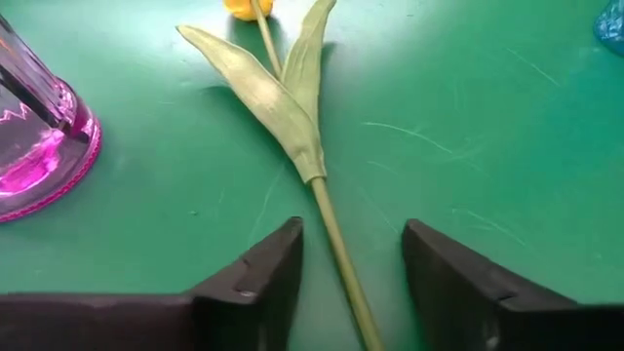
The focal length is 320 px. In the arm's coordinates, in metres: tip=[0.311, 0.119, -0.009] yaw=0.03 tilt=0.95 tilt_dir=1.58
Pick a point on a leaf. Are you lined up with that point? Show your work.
Leaf: pixel (260, 92)
Spot straight below the gripper: (344, 233)
Offset right in the image ≈ -0.031 m
Offset up in the image ≈ 0.045 m
Image right, in the arm's axes = (cos(yaw), sin(yaw)) = (cos(0.03), sin(0.03)) = (1.000, 0.030)
Image up, in the arm's axes = (-sin(yaw), cos(yaw)) = (-0.030, 1.000)
Move = offset right · image right + offset up · image up = -0.031 · (1.000, 0.030) + 0.045 · (-0.030, 1.000) = (-0.032, 0.044) m
New position = tip + move = (0.311, 0.119) + (-0.032, 0.044) = (0.279, 0.163) m
Length of the move = √((-0.032)² + 0.044²) = 0.054 m
Lined up (within 0.02 m)? 0.054 ≥ 0.02, so no
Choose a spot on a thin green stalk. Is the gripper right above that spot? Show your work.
Thin green stalk: pixel (365, 320)
Spot straight below the gripper: (344, 233)
Offset right in the image ≈ 0.004 m
Offset up in the image ≈ -0.029 m
Image right, in the arm's axes = (cos(yaw), sin(yaw)) = (cos(0.03), sin(0.03)) = (1.000, 0.030)
Image up, in the arm's axes = (-sin(yaw), cos(yaw)) = (-0.030, 1.000)
Move = offset right · image right + offset up · image up = 0.004 · (1.000, 0.030) + (-0.029) · (-0.030, 1.000) = (0.005, -0.029) m
New position = tip + move = (0.311, 0.119) + (0.005, -0.029) = (0.316, 0.090) m
Length of the move = √(0.005² + (-0.029)²) = 0.029 m
Lined up (within 0.02 m)? 0.029 ≥ 0.02, so no
